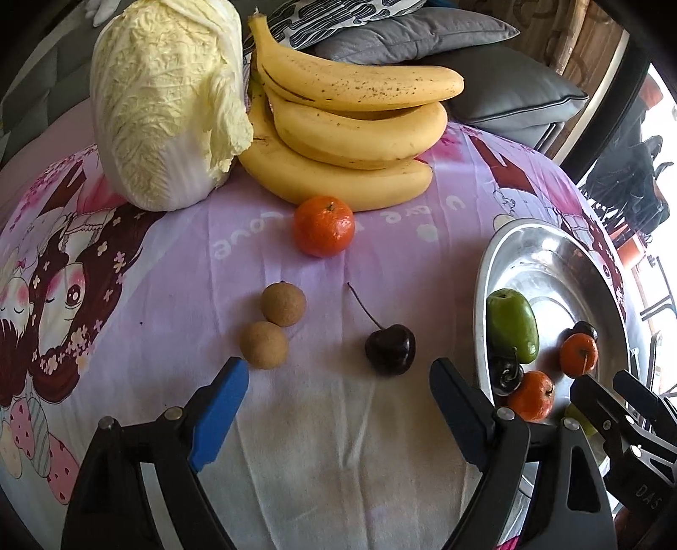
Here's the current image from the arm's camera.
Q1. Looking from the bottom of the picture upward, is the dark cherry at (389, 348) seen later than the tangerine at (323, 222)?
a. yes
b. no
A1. b

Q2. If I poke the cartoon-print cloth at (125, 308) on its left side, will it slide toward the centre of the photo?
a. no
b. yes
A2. b

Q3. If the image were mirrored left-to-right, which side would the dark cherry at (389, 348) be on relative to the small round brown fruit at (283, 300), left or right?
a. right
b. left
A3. b

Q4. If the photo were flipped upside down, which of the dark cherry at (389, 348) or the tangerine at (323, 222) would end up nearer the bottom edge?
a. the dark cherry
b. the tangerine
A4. b

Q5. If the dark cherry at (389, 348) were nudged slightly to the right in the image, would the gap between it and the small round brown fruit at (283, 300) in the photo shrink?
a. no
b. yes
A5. a

